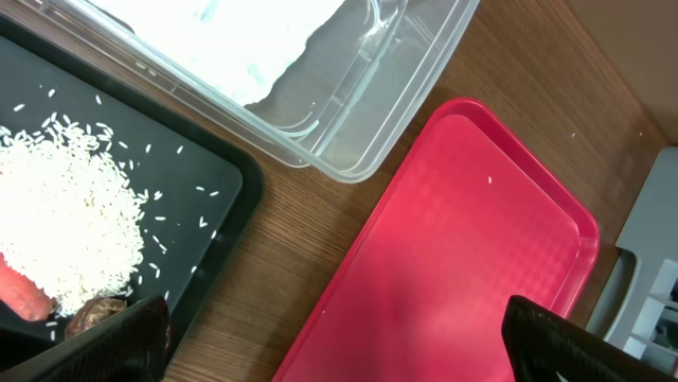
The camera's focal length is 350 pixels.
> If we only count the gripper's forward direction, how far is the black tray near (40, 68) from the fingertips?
157 millimetres.
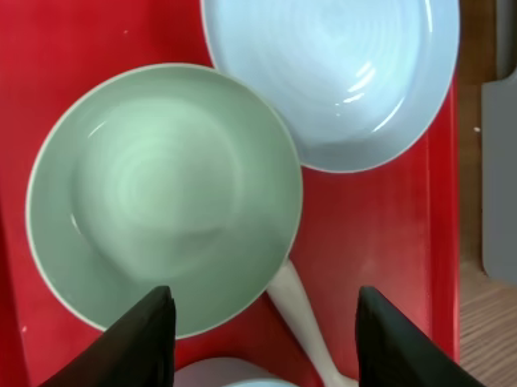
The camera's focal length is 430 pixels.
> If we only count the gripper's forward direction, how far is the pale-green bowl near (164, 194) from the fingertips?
123 millimetres.
